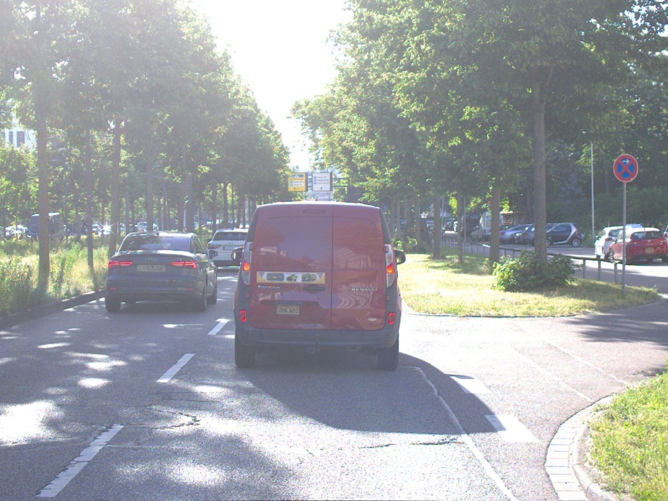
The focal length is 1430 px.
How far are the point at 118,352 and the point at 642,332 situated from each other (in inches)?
314

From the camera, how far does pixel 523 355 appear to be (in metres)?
17.1

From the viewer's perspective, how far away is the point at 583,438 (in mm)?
10615

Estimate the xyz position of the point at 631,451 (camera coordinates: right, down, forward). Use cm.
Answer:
(189, 127, 915)

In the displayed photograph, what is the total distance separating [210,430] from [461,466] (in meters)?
2.20

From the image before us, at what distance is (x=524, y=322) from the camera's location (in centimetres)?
2215

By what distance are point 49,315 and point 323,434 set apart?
13.4 m

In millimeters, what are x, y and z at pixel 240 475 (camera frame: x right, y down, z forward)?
(-570, 1363, 8730)

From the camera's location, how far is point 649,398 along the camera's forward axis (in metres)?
12.1

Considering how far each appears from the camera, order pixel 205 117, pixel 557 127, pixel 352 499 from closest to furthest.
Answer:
1. pixel 352 499
2. pixel 557 127
3. pixel 205 117

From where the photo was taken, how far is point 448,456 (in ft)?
31.8

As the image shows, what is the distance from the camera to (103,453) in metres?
9.47

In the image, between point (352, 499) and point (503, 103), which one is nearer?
point (352, 499)

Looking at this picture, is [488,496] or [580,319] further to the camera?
[580,319]

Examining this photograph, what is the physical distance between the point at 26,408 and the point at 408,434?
3203mm

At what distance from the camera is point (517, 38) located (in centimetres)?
2953

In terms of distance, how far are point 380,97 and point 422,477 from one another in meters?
51.8

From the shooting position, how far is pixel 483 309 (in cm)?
2513

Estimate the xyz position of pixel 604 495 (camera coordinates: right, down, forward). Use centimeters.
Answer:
(148, 134, 788)

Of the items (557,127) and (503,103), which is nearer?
(557,127)

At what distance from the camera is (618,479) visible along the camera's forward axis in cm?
831

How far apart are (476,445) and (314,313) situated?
4.23 meters

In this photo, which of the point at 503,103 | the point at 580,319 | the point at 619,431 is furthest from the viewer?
the point at 503,103
